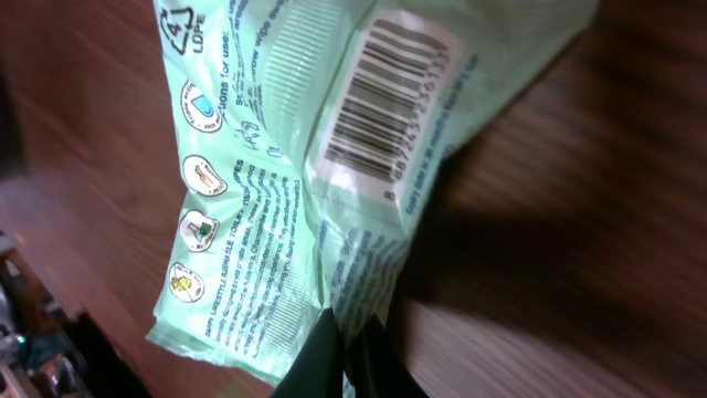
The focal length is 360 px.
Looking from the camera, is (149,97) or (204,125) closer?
(204,125)

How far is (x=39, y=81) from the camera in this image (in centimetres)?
21.2

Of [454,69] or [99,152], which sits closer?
[454,69]

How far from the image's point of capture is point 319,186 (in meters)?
0.082

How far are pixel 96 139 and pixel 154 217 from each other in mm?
56

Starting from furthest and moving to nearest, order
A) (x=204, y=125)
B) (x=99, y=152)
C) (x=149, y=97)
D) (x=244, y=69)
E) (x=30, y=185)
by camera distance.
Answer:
(x=30, y=185) → (x=99, y=152) → (x=149, y=97) → (x=204, y=125) → (x=244, y=69)

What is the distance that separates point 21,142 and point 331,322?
1.033 ft

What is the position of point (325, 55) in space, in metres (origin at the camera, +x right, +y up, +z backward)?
(-0.005, 0.030, -0.076)

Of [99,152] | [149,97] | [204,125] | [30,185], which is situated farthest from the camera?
[30,185]

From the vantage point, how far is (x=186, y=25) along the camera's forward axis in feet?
0.341

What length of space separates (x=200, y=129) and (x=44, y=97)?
17.0cm

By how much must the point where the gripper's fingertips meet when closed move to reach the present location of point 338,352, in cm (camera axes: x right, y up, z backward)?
(-0.2, 0.3, 2.2)

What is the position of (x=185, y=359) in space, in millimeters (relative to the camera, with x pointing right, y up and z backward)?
(-103, -101, -222)

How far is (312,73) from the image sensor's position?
7.9cm

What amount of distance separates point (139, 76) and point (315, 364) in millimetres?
141

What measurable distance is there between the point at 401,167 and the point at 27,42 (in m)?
0.248

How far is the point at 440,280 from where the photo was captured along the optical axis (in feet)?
0.313

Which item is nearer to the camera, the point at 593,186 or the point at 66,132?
the point at 593,186

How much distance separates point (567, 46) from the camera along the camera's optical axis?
0.065 metres

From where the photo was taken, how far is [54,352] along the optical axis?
32.4cm

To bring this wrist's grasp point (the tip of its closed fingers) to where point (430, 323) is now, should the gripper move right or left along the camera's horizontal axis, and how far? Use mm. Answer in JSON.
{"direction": "right", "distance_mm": 23}

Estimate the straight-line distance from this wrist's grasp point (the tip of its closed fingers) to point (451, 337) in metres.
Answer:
0.029

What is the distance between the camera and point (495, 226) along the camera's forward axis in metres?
0.082

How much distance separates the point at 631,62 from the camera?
6.0cm

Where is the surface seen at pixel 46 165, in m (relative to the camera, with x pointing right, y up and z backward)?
(-0.216, 0.023, -0.253)

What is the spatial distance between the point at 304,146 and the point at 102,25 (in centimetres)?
13.3

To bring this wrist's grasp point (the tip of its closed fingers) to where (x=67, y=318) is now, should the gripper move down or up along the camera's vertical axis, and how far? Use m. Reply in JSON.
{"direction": "down", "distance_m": 0.083}
